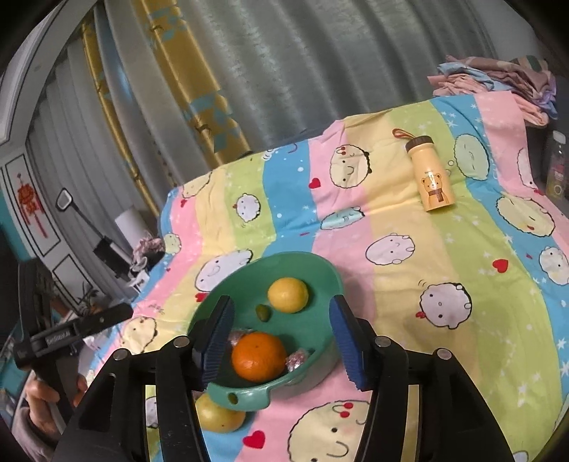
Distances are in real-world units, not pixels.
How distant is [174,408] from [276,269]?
287mm

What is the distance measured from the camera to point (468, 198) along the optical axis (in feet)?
1.07

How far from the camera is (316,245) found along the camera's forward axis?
43.8 centimetres

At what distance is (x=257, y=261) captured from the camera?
33.1 cm

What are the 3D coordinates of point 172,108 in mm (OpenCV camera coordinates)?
(-570, -694, 868)

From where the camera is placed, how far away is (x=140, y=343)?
388 millimetres

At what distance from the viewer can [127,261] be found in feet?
4.08

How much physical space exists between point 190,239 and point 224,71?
0.74 metres

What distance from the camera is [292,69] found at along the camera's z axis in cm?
68.3

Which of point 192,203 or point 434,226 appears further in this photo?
point 192,203

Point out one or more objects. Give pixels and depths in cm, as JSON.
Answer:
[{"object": "green bowl", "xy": [320, 263], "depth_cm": 27.6}, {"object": "lemon", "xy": [288, 295], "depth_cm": 29.6}, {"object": "yellow-green pear", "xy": [219, 414], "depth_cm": 17.0}, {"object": "cream bear-print bottle", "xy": [430, 178], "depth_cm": 31.9}, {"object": "small green fruit", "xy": [262, 313], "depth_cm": 32.5}]

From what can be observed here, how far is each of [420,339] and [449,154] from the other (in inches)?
15.13

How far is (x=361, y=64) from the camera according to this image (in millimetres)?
626

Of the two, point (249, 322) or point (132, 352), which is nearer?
point (249, 322)

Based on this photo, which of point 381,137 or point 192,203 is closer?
point 381,137

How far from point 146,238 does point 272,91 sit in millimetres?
843

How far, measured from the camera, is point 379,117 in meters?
0.40

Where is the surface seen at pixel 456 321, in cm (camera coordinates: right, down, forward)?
(19.5, 8.9, 17.7)
